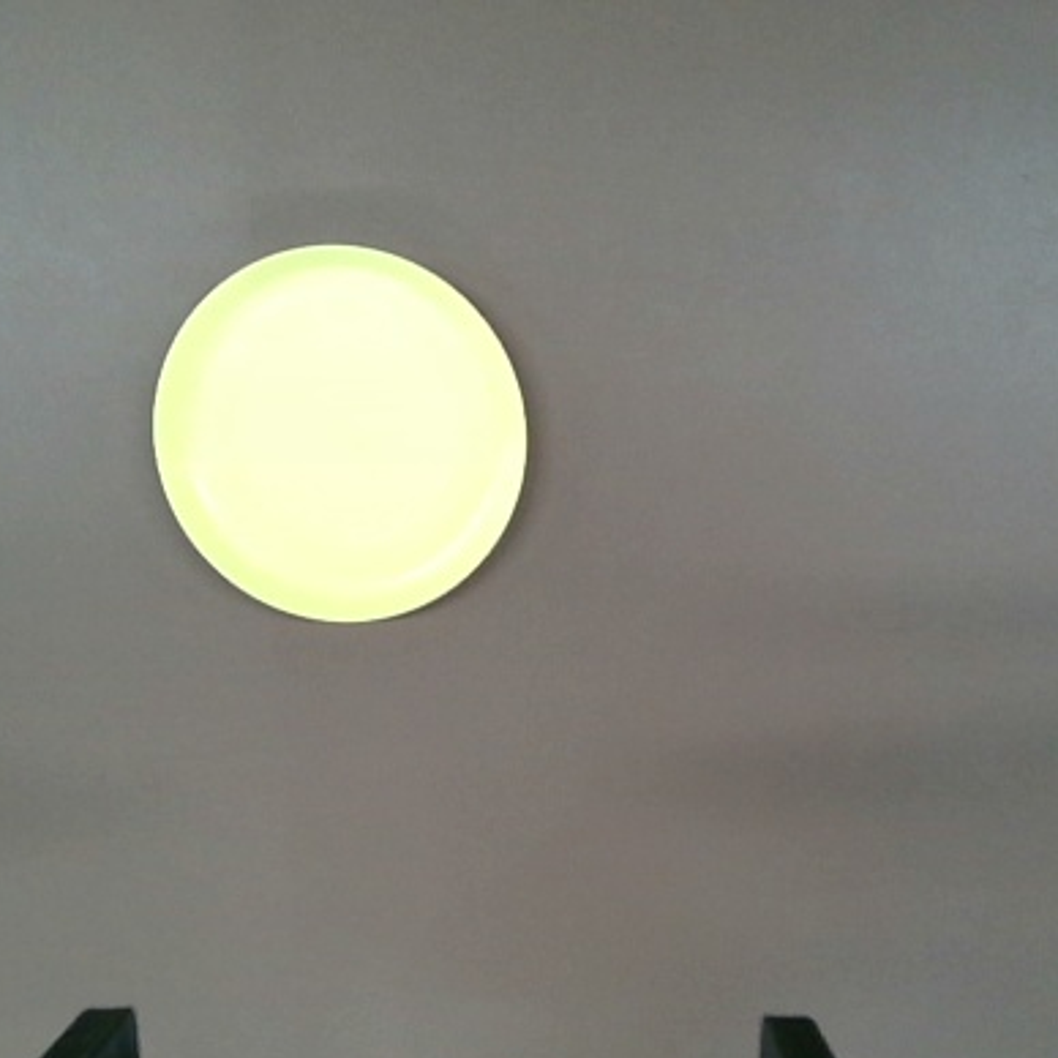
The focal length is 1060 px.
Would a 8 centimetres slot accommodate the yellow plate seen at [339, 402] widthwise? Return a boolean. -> false
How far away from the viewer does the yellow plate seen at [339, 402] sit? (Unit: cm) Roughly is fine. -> 53
